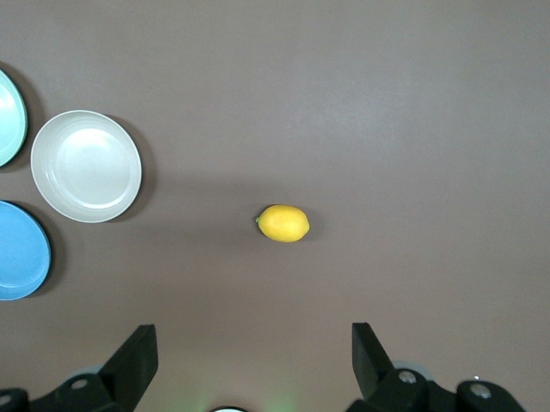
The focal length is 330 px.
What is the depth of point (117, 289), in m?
0.653
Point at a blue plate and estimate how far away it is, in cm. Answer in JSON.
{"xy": [20, 251], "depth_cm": 63.1}
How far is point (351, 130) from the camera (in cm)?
57.5
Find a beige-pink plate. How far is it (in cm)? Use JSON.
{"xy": [87, 166], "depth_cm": 59.7}
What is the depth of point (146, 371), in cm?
13.8
